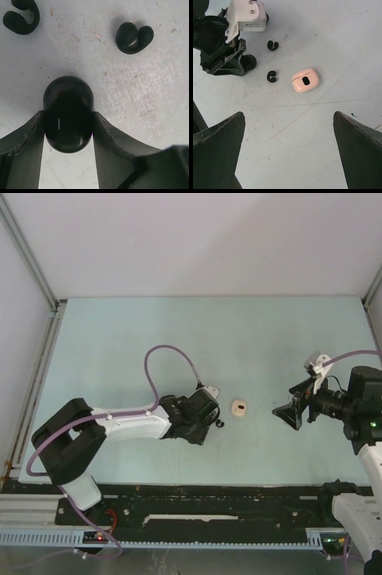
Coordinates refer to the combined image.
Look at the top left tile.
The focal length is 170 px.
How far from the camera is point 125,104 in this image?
0.156 meters

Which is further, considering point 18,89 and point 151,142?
point 151,142

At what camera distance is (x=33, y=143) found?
0.322 ft

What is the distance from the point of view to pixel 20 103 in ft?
0.462

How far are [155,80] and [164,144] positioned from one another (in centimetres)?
7.0

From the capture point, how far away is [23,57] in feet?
0.418

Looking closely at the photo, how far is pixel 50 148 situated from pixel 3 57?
0.095 metres

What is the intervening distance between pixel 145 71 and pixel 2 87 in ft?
0.395

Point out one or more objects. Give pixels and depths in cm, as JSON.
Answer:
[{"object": "glossy black pebble-shaped charging case", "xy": [67, 95], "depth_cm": 12.2}]

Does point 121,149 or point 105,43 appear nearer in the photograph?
point 121,149

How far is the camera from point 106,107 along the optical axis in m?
0.154

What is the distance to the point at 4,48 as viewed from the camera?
4.83 inches

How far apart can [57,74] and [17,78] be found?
34 millimetres

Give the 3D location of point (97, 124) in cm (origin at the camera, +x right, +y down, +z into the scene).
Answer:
(0.2, 2.1, 12.1)

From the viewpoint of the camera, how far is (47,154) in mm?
164

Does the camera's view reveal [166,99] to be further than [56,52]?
Yes

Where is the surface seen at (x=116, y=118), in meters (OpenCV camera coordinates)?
(0.019, 0.022, 0.160)

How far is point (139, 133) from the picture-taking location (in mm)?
170
